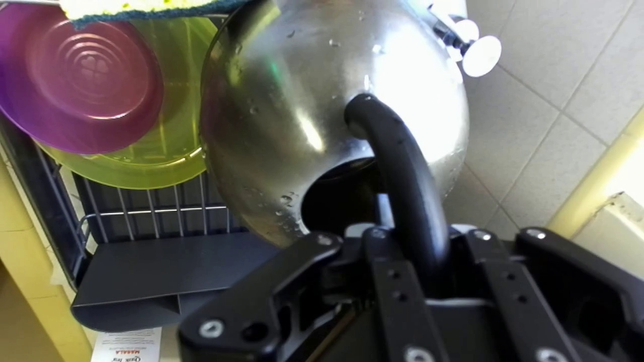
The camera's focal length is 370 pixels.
In this image, the depth of the yellow-green plate at pixel x=181, y=90 is roughly 0.354 m.
Measured from the camera, the purple bowl at pixel x=96, y=81 is 0.319 m away.
The camera is separated from the spot at pixel x=269, y=296 by 0.095 m.
The segment joining the purple bowl at pixel x=96, y=81 and the yellow-green plate at pixel x=181, y=90 has a length of 0.069 m.
The distance between the camera and the spot at pixel x=355, y=257 comes out to 0.121 m.
From the spot at pixel x=85, y=60 to the spot at pixel x=355, y=257 it is 0.308 m.
